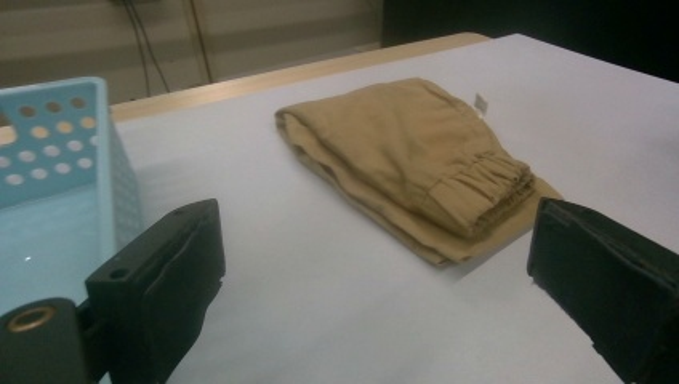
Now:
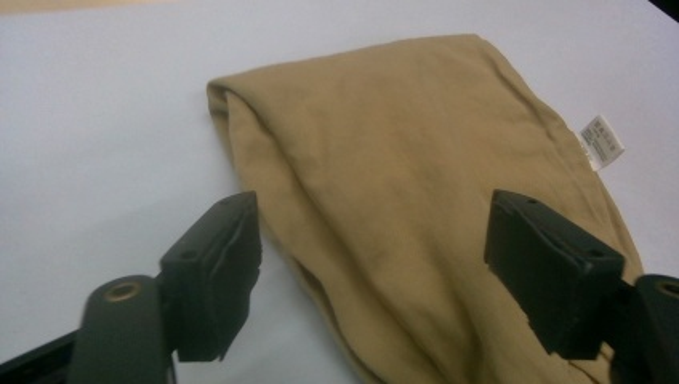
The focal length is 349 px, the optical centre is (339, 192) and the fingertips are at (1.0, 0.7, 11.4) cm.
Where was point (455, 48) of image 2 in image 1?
[404, 84]
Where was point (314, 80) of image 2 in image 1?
[325, 104]
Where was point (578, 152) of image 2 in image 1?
[473, 113]
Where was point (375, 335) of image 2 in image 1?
[361, 190]
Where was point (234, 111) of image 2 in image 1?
[289, 122]
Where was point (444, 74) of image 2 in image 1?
[396, 94]
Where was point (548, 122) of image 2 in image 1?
[456, 104]
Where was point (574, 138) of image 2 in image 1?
[470, 108]
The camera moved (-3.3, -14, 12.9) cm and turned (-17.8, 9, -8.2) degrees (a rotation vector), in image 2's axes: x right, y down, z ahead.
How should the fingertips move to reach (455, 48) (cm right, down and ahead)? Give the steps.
Match in image 1: (404, 84)
Lens distortion: small
With the camera's turn undone = (404, 84) rotated by (17.8, -9, 8.2) degrees = (379, -39)
Shift in y = -39 − 48 = -87 px
Pixels from centre = -39 − 192 = -231 px
Depth = (focal length × move down − pixels from centre × move ahead) / shift = (349 × (-14) − (-231) × 12.9) / (-87) = (-4886 − (-2979.9)) / (-87) = -1906.1 / (-87) = 21.9 cm
Right of the camera = (x − centre x) × depth / focal length = (455 − 339) × 21.9 / 349 = 7.3 cm
Down from the camera = (y − centre y) × depth / focal length = (48 − 192) × 21.9 / 349 = -9.0 cm
From the fingertips = (right, down, depth) − fingertips = (7.3, -9.0, 21.9) − (1.0, 0.7, 11.4) = (6.3, -9.7, 10.5) cm
Between the fingers? no
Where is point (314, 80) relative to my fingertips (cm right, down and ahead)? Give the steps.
Match in image 1: (325, 104)
Lens distortion: small
With the camera's turn undone = (325, 104) rotated by (17.8, -9, 8.2) degrees = (286, -34)
Shift in y = -34 − 80 = -114 px
Pixels from centre = -34 − 192 = -226 px
Depth = (focal length × move down − pixels from centre × move ahead) / shift = (349 × (-14) − (-226) × 12.9) / (-114) = (-4886 − (-2915.4)) / (-114) = -1970.6 / (-114) = 17.3 cm
Right of the camera = (x − centre x) × depth / focal length = (314 − 339) × 17.3 / 349 = -1.2 cm
Down from the camera = (y − centre y) × depth / focal length = (80 − 192) × 17.3 / 349 = -5.6 cm
From the fingertips = (right, down, depth) − fingertips = (-1.2, -5.6, 17.3) − (1.0, 0.7, 11.4) = (-2.2, -6.3, 5.9) cm
Between the fingers? no
